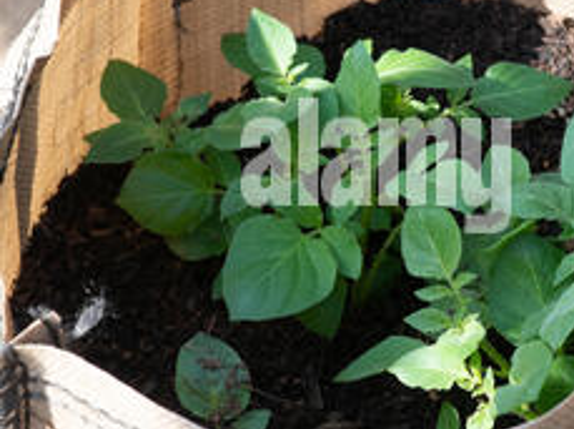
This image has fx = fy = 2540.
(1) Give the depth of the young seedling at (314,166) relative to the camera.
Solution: I'd estimate 1.38 m.
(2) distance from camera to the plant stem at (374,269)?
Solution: 1.42 m.
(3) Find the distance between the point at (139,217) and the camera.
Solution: Somewhere near 1.43 m.
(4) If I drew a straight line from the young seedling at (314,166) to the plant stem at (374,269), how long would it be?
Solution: About 0.08 m, straight-line.
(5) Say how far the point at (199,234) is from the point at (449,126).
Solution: My estimate is 0.16 m.
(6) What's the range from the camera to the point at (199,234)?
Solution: Depth: 1.45 m.
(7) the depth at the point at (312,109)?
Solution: It's 1.38 m away.
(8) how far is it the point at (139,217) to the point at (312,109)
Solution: About 0.13 m.
